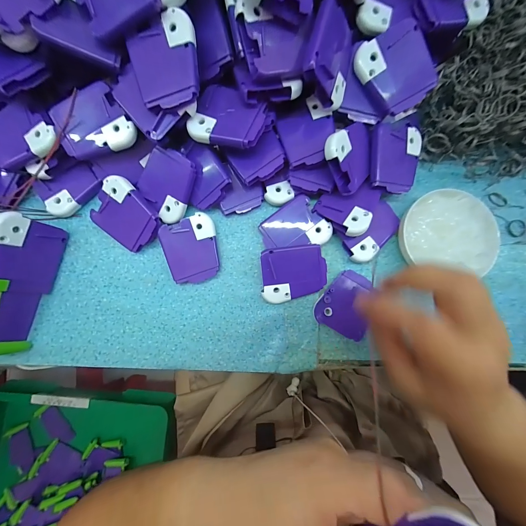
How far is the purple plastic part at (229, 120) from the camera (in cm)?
21.2
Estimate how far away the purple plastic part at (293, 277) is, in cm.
23.2
